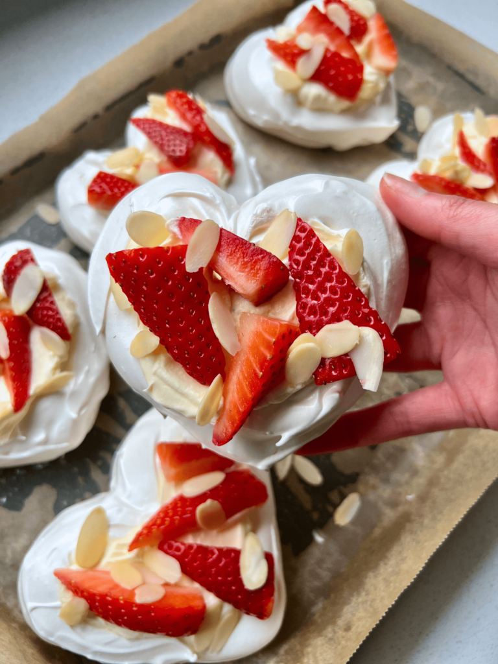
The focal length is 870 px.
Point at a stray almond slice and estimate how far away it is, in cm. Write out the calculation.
Location: (223, 324)
Edge pixels: (213, 293), (234, 354)
Size in the image = √((234 - 213)² + (354 - 293)²) = 65 px
Physical size ≈ 1.9 cm
Distance = focal length · physical size / size in the image = 870 · 1.9 / 65 = 25.4 cm
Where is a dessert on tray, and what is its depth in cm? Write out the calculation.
Location: (250, 306)
Edge pixels: (91, 303), (399, 308)
Size in the image = √((399 - 91)² + (308 - 303)²) = 308 px
Physical size ≈ 9.2 cm
Distance = focal length · physical size / size in the image = 870 · 9.2 / 308 = 26.0 cm
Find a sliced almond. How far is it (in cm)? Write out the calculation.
Location: (368, 358)
Edge pixels: (367, 327), (371, 391)
Size in the image = √((371 - 367)² + (391 - 327)²) = 64 px
Physical size ≈ 1.8 cm
Distance = focal length · physical size / size in the image = 870 · 1.8 / 64 = 24.5 cm
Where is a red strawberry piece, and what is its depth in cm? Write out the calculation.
Location: (330, 299)
Edge pixels: (298, 218), (354, 374)
Size in the image = √((354 - 298)² + (374 - 218)²) = 166 px
Physical size ≈ 4.8 cm
Distance = focal length · physical size / size in the image = 870 · 4.8 / 166 = 25.2 cm
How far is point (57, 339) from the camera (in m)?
0.322
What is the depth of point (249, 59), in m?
0.383
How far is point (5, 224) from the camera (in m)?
0.377
